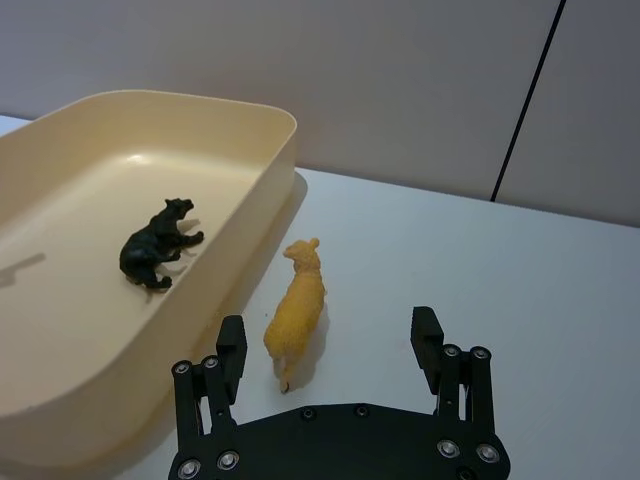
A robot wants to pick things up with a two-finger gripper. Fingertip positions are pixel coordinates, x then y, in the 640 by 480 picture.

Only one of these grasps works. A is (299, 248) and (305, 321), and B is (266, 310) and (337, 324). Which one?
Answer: B

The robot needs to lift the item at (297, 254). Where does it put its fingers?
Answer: [[267, 305], [337, 315]]

